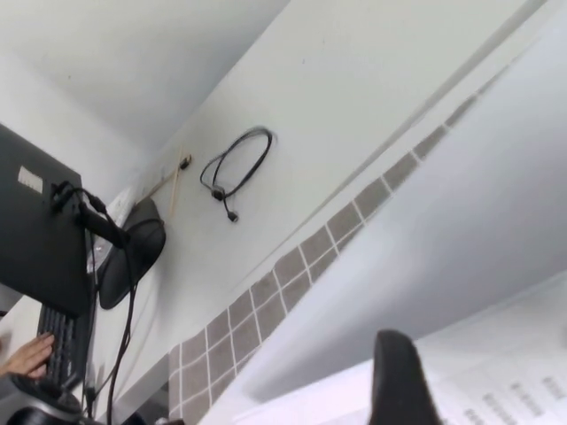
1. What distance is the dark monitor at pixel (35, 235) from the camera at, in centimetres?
about 73.6 centimetres
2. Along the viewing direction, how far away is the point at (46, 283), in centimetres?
about 68.6 centimetres
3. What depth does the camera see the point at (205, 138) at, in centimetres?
about 100.4 centimetres
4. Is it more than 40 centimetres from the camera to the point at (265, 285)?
yes
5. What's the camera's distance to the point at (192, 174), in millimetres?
about 949 millimetres
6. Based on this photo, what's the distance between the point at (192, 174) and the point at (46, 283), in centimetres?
about 33.9 centimetres
